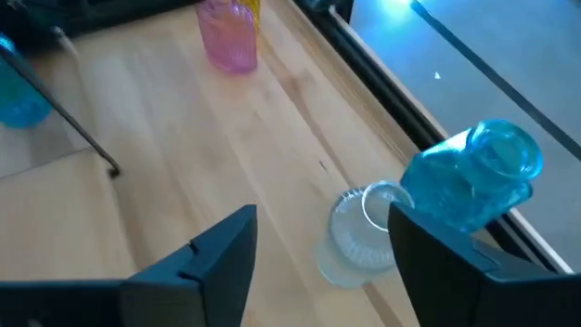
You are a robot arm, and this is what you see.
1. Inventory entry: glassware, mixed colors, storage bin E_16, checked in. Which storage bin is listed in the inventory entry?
E_16
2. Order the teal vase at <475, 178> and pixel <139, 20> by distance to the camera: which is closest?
The teal vase at <475, 178> is in front.
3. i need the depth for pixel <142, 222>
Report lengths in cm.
About 28.6 cm from the camera.
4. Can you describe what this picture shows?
A dark two-fingered gripper reaches over a light wooden surface with clear, blue and pink glass vases or bottles on it.
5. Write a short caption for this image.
Gripper above colored glassware on wood
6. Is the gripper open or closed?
The gripper is open, with a gap between its fingers.
